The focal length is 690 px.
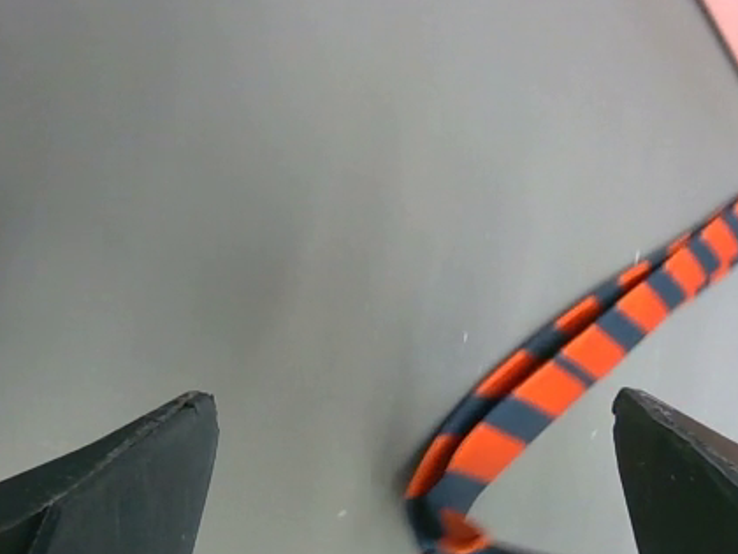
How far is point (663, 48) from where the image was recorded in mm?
384

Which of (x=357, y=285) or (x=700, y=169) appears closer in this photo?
(x=357, y=285)

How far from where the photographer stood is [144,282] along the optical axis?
20.4 centimetres

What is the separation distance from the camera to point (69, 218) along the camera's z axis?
0.614 feet

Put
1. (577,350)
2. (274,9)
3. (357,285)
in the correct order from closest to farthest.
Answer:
(274,9)
(357,285)
(577,350)

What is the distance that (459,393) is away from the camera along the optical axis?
30.9 centimetres

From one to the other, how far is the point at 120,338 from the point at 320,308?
0.237 feet

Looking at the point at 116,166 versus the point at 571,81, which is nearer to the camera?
the point at 116,166

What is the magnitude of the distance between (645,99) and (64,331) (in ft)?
1.064

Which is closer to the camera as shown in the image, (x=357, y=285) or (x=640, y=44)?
(x=357, y=285)

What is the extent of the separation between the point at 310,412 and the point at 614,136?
22.7 centimetres

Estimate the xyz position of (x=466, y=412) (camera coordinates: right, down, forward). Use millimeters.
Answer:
(45, 62, 311)

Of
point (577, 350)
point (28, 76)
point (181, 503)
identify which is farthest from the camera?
point (577, 350)

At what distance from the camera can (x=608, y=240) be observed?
378 millimetres

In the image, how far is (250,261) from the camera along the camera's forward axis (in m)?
0.226

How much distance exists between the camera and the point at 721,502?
91mm

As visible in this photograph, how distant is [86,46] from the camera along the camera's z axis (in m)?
0.184

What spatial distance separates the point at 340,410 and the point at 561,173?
0.541ft

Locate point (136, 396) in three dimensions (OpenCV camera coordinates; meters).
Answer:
(-0.069, 0.036, 0.206)

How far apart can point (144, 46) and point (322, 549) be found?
19.0 centimetres

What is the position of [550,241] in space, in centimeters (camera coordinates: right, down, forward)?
(9.1, -1.7, 34.0)

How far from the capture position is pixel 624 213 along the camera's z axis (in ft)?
1.264

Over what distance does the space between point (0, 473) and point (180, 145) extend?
10.3cm
